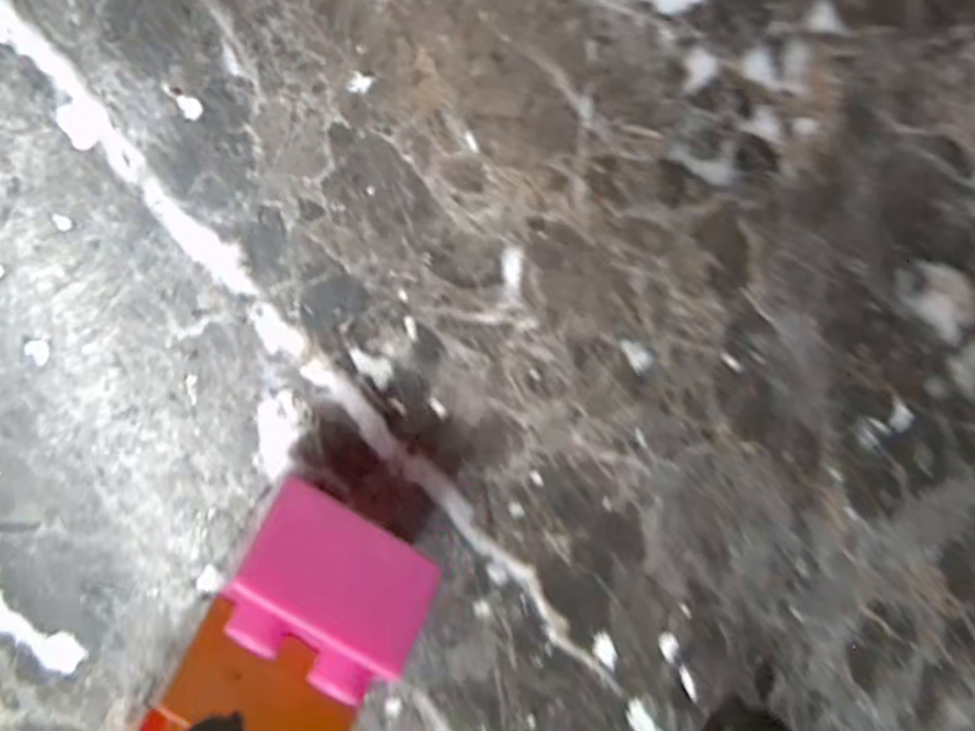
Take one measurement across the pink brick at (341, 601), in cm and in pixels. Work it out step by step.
Physical size ~ 3.1 cm
Endpoints: (250, 550), (414, 643)
Apparent size = sqrt((414 - 250)**2 + (643 - 550)**2) = 189 px
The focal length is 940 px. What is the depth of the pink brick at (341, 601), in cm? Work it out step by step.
Depth = focal length * physical size / apparent size = 940 * 3.1 / 189 = 15.4 cm
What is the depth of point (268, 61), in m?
0.169
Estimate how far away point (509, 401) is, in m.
0.183
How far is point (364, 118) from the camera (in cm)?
17.1
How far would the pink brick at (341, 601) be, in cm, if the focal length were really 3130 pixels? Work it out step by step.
Depth = focal length * physical size / apparent size = 3130 * 3.1 / 189 = 51.3 cm
